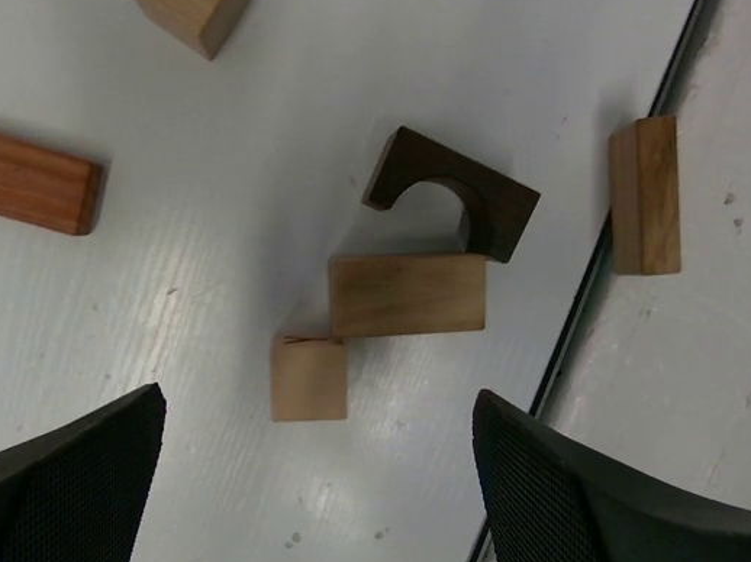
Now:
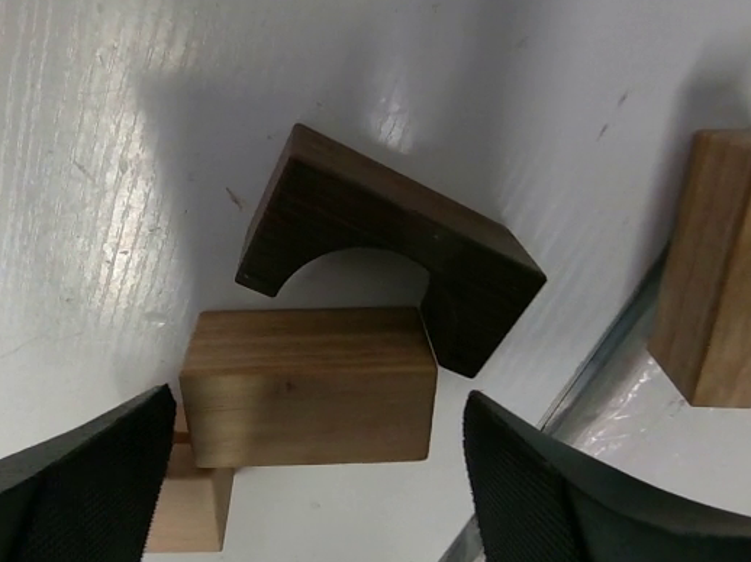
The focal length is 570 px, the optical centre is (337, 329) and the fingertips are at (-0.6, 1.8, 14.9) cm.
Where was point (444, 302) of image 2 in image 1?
[483, 211]
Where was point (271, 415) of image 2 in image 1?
[387, 292]
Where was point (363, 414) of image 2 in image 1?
[443, 291]
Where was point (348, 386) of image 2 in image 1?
[433, 268]
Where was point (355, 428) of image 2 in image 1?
[439, 301]
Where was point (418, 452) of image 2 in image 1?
[478, 323]
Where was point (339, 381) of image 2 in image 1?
[428, 265]
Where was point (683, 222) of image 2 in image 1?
[613, 181]
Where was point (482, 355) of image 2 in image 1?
[510, 244]
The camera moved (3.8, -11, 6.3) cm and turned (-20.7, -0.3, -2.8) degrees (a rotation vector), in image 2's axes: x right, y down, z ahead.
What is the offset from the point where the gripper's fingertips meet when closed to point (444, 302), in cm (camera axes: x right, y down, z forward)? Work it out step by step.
Same point in image 1: (483, 211)
Lens distortion: small
Without the rotation = (483, 211) rotated by (20.7, 0.3, 2.8) degrees = (521, -24)
Shift in y = -24 − 302 = -326 px
Pixels from centre = -24 − 329 = -353 px
Depth = (focal length × move down − pixels from centre × move ahead) / shift = (570 × (-11) − (-353) × 6.3) / (-326) = (-6270 − (-2223.9)) / (-326) = -4046.1 / (-326) = 12.4 cm
Right of the camera = (x − centre x) × depth / focal length = (444 − 337) × 12.4 / 570 = 2.3 cm
Down from the camera = (y − centre y) × depth / focal length = (302 − 329) × 12.4 / 570 = -0.6 cm
Offset = (right, down, depth) − fingertips = (2.3, -0.6, 12.4) − (-0.6, 1.8, 14.9) = (2.9, -2.4, -2.5) cm
Would the fingertips close on that exact spot? no
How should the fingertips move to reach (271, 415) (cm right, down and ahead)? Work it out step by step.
Same point in image 1: (387, 292)
Lens distortion: small
Without the rotation = (387, 292) rotated by (20.7, 0.3, 2.8) degrees = (402, 73)
Shift in y = 73 − 415 = -342 px
Pixels from centre = 73 − 329 = -256 px
Depth = (focal length × move down − pixels from centre × move ahead) / shift = (570 × (-11) − (-256) × 6.3) / (-342) = (-6270 − (-1612.8)) / (-342) = -4657.2 / (-342) = 13.6 cm
Right of the camera = (x − centre x) × depth / focal length = (271 − 337) × 13.6 / 570 = -1.6 cm
Down from the camera = (y − centre y) × depth / focal length = (415 − 329) × 13.6 / 570 = 2.1 cm
Offset = (right, down, depth) − fingertips = (-1.6, 2.1, 13.6) − (-0.6, 1.8, 14.9) = (-1.0, 0.3, -1.3) cm
Would the fingertips close on that exact spot? yes
